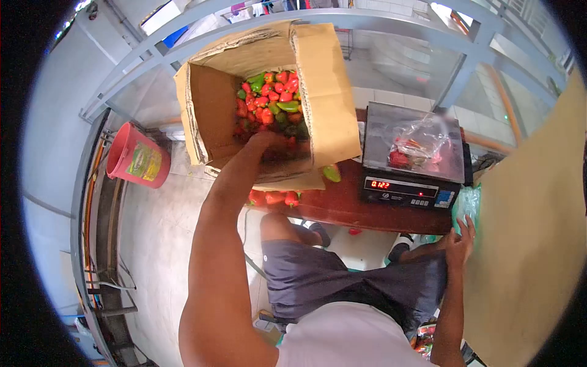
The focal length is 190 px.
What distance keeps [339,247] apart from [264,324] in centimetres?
59.6

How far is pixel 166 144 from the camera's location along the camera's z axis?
4.724 ft

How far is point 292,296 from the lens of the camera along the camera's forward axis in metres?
0.437

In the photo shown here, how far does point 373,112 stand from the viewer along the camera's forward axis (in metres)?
0.546

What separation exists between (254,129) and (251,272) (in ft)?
2.781

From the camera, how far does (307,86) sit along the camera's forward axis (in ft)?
1.048

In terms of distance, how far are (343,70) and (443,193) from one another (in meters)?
0.477

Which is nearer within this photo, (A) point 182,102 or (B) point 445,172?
(A) point 182,102

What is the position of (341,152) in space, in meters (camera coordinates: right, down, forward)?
(0.061, -0.043, 0.377)

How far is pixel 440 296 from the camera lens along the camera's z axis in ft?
1.155

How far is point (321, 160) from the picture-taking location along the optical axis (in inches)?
14.63

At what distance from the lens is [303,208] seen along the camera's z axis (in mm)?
610

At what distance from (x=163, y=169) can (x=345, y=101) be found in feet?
5.525

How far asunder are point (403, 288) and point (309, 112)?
50.6 cm

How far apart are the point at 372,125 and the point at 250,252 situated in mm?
963

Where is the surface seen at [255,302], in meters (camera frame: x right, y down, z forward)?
(-0.346, 0.796, 0.924)

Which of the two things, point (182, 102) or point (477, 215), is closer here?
point (182, 102)

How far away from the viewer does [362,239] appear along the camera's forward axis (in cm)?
100.3

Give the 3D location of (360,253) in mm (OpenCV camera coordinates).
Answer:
(277, 452, 971)

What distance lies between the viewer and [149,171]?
1.129 m
